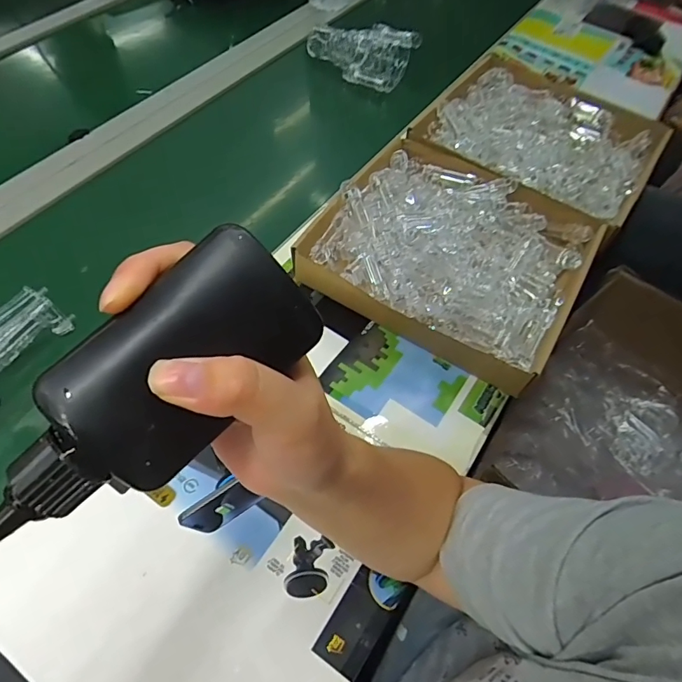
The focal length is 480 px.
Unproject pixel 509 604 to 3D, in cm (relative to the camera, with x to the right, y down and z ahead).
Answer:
(10.2, 15.9, 28.9)

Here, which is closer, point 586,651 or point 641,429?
point 586,651

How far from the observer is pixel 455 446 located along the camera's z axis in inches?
19.24

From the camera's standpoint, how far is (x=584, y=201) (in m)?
0.638

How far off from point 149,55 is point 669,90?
3.738ft

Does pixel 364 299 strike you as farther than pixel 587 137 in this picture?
No

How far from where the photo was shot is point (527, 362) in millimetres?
505

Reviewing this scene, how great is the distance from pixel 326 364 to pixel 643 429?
0.461 metres

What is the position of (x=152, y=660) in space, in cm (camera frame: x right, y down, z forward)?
(-15.0, 25.5, 38.1)

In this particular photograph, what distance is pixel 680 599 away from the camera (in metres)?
0.205

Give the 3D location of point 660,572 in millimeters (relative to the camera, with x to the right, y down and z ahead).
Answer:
(146, 106, 220)

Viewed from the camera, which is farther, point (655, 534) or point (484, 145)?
point (484, 145)

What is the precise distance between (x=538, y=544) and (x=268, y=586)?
241mm

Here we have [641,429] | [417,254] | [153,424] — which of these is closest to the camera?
[153,424]

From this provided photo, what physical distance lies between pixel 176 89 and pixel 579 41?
872mm

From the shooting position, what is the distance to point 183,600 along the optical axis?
0.404 metres

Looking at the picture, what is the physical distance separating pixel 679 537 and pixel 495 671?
15.4cm

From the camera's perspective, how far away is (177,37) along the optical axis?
3.553ft

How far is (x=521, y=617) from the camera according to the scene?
0.283 meters

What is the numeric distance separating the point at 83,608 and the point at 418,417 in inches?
13.55

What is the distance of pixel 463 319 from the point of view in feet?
1.676

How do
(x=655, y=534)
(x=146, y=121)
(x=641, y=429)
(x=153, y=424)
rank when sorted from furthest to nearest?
1. (x=146, y=121)
2. (x=641, y=429)
3. (x=655, y=534)
4. (x=153, y=424)

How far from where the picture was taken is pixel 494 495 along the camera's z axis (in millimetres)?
350
